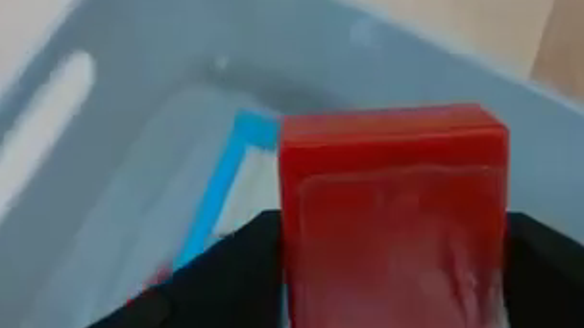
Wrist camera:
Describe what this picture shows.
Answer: A blurry close-up shows a red, box-shaped object between dark gripper fingers, above a greyish-blue container with a blue-edged item inside.
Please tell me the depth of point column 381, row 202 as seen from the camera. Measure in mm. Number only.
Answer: 87
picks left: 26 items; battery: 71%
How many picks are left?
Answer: 26 items
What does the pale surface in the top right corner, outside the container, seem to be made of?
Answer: It seems to be made of light-coloured wood.
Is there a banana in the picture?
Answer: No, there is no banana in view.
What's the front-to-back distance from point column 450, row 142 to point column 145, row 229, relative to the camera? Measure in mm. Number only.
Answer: 137
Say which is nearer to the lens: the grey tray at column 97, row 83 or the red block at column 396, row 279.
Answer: red block
